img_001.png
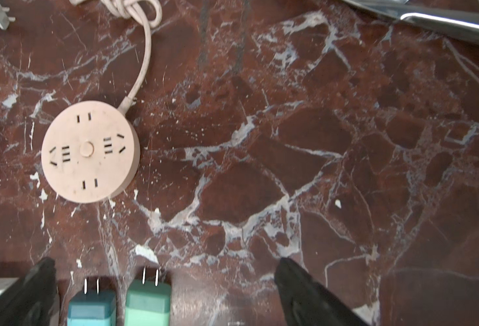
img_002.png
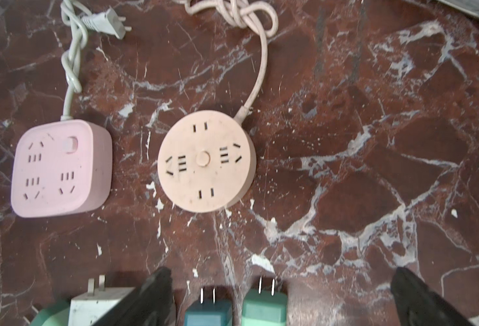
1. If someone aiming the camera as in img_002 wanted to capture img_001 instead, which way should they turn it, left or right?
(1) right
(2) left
(1) right
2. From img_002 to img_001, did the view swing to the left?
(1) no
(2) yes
(1) no
